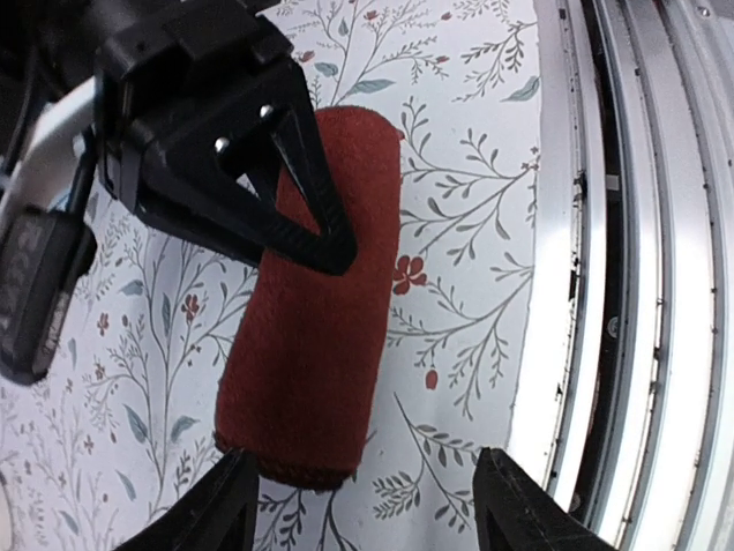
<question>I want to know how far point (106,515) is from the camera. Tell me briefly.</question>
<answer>Roughly 20.2 centimeters from the viewpoint.</answer>
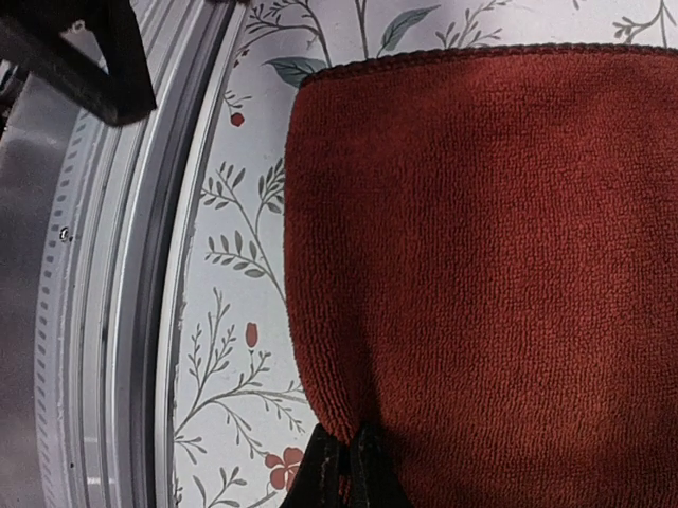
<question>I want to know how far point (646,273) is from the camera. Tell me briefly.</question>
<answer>Roughly 6.9 centimeters from the viewpoint.</answer>
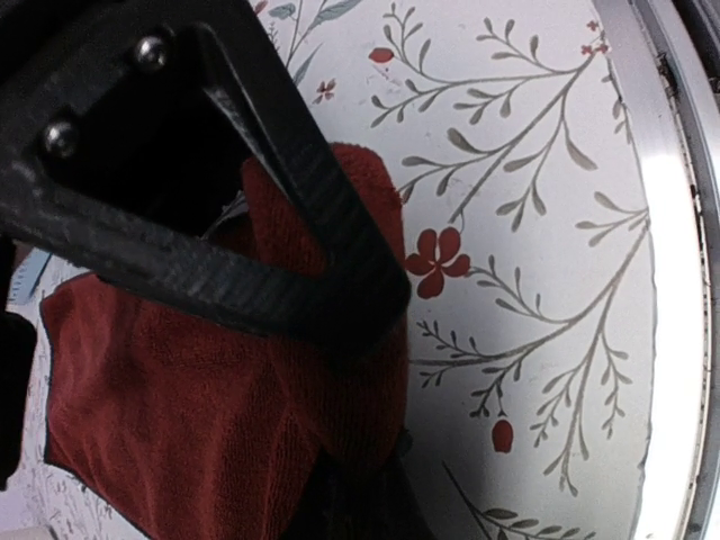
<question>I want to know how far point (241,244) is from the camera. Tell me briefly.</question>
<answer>Roughly 13.3 centimeters from the viewpoint.</answer>
